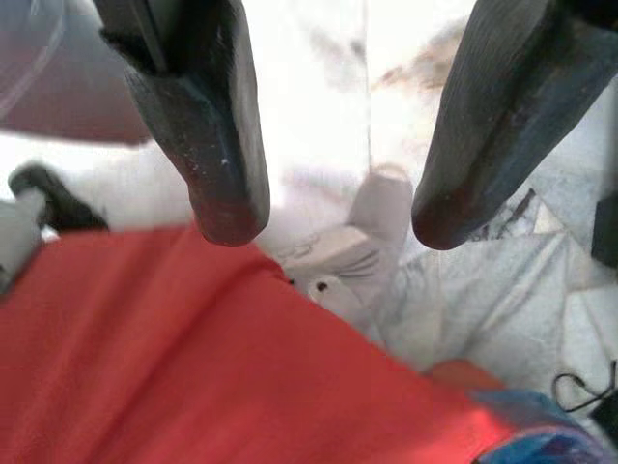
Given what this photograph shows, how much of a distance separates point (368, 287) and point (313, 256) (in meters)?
0.106

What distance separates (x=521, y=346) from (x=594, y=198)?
342 mm

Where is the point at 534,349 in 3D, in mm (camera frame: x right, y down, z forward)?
(483, 245, 822)

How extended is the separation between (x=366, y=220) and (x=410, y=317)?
0.234m

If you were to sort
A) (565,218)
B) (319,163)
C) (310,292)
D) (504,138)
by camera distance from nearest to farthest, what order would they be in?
(504,138), (310,292), (319,163), (565,218)

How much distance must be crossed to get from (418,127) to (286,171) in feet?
0.830

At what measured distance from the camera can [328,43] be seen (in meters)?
0.641

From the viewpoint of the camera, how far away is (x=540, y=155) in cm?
6.3

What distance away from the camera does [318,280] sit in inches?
23.84

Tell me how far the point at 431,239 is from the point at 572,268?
868 mm

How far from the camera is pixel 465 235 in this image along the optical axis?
0.304 feet

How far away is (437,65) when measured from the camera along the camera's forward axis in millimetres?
671

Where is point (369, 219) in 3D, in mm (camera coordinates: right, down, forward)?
(100, -30, 674)

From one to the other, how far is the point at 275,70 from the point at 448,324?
591mm

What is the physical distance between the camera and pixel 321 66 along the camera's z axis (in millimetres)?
646

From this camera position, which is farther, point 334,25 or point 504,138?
point 334,25

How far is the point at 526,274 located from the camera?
0.784 metres

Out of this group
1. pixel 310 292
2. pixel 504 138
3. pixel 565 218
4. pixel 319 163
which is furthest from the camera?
pixel 565 218

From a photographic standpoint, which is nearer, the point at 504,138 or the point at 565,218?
the point at 504,138

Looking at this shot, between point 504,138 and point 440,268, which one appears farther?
point 440,268

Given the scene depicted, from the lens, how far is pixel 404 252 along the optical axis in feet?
2.411

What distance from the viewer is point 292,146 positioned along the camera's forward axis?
66.5 centimetres

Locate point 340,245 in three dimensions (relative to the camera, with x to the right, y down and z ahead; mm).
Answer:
(48, 14, 654)
